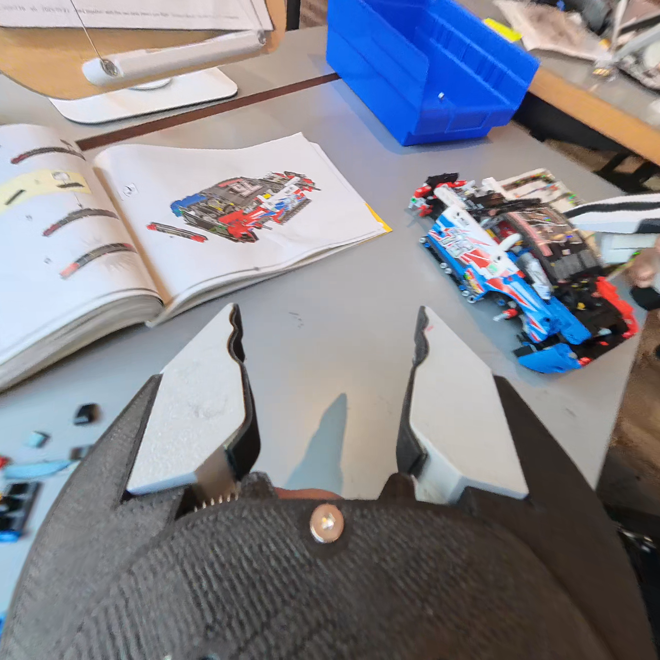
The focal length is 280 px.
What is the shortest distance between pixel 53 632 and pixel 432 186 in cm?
41.5

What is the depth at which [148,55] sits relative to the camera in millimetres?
265

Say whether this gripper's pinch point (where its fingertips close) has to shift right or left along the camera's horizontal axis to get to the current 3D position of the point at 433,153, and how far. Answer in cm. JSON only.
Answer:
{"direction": "right", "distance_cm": 16.2}

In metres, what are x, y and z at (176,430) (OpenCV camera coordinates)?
(-0.039, 0.026, 0.070)

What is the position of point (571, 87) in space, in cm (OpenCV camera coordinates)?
(39.0, -39.1, 44.7)

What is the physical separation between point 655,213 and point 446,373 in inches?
14.73

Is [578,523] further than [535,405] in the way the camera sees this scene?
No

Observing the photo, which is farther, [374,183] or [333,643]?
[374,183]

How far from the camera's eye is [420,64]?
34.0 centimetres

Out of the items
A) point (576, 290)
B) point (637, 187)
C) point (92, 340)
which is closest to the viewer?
point (92, 340)

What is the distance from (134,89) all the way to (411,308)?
45.4 centimetres

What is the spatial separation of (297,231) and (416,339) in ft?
0.743

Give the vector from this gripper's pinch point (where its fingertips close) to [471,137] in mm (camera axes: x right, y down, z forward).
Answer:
(239, -309, 314)

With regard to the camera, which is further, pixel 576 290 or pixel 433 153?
pixel 433 153

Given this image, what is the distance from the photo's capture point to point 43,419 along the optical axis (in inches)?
7.29

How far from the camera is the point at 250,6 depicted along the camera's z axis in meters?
0.329

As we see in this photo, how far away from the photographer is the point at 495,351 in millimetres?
277

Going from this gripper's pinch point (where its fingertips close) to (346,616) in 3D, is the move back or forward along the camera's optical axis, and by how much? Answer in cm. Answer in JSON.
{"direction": "back", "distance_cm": 11.2}

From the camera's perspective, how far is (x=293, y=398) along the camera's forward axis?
221 mm

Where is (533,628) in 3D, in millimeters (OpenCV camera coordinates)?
(29, 42, 39)

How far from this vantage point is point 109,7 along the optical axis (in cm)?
24.8

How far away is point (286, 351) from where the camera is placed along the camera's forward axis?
0.238 meters

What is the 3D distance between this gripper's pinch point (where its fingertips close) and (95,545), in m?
0.123

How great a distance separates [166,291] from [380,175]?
1.022 ft

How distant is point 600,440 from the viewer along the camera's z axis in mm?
250

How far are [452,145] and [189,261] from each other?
0.456 m

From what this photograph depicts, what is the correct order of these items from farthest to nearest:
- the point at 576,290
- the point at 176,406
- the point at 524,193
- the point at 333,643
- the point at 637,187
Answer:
the point at 637,187 → the point at 524,193 → the point at 576,290 → the point at 176,406 → the point at 333,643
